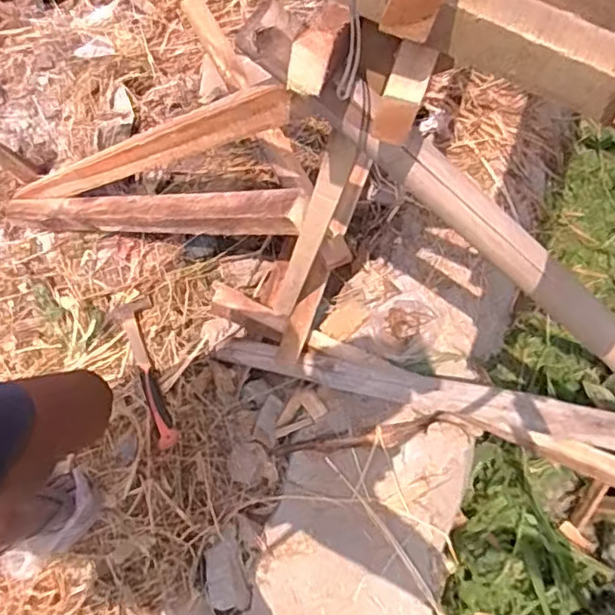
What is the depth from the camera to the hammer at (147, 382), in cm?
123.7
